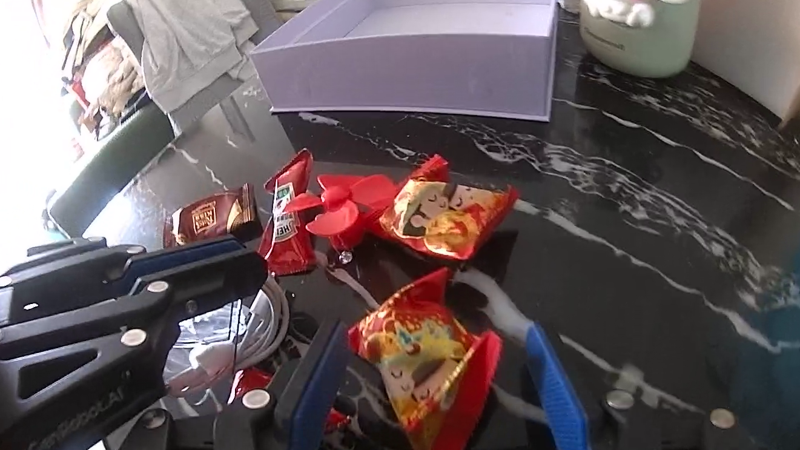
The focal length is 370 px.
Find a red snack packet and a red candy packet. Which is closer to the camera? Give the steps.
Red snack packet: at (436, 369), depth ≈ 11.4 cm
Red candy packet: at (436, 216), depth ≈ 16.0 cm
Depths: 11.4 < 16.0
Answer: red snack packet
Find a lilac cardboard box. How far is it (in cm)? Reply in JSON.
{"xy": [446, 22], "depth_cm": 34.1}
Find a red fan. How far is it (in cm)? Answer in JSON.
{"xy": [342, 221], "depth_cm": 15.6}
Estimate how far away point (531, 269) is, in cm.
16.4
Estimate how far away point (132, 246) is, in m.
0.11
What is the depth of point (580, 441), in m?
0.07
